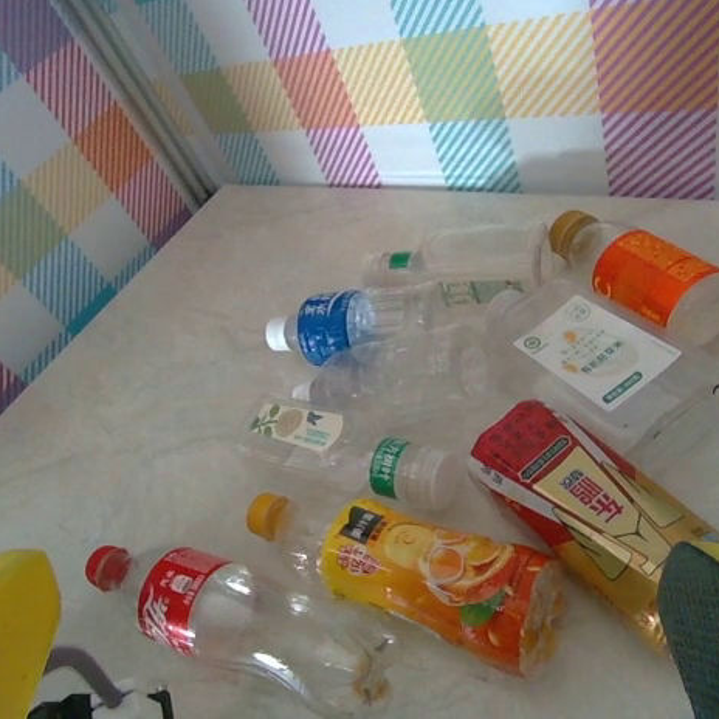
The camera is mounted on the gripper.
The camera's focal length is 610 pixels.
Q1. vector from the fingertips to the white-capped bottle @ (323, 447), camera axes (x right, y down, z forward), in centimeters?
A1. -1.9, 3.1, 32.1

